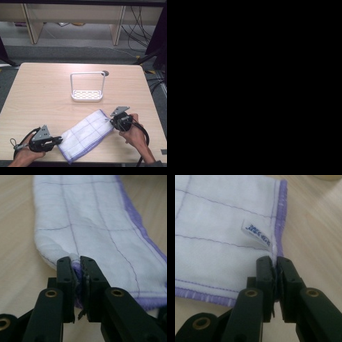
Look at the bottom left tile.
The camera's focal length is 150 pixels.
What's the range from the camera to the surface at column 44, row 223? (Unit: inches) 6.6 in
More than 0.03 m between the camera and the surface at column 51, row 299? yes
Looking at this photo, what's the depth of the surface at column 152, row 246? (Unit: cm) 18.0 cm
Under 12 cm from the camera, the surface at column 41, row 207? no
